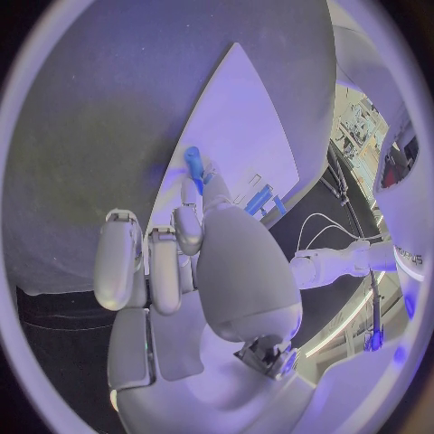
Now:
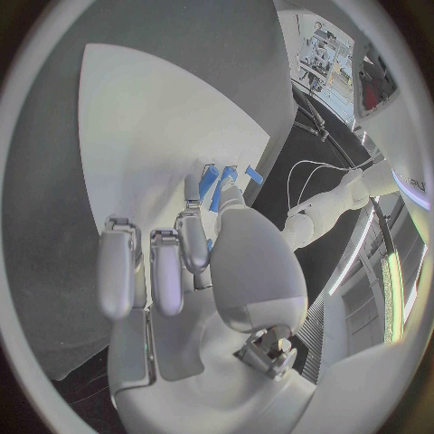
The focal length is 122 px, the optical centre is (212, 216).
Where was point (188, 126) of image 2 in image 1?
[259, 138]
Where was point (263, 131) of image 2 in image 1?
[296, 170]
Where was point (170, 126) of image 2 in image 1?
[251, 131]
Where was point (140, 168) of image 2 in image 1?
[223, 146]
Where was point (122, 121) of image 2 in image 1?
[232, 107]
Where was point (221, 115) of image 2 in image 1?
[278, 143]
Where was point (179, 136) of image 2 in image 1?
[252, 142]
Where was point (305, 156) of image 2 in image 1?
[322, 212]
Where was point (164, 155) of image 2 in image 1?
[238, 148]
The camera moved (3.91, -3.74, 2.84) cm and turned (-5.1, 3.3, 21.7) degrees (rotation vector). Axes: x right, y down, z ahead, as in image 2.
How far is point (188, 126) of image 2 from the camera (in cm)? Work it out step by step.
Same point in image 1: (259, 138)
Lens distortion: too large to triangulate
Depth by eye: about 10.1 cm
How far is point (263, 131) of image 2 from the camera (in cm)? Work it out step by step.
Same point in image 1: (296, 170)
Lens distortion: too large to triangulate
Depth by eye: about 24.8 cm
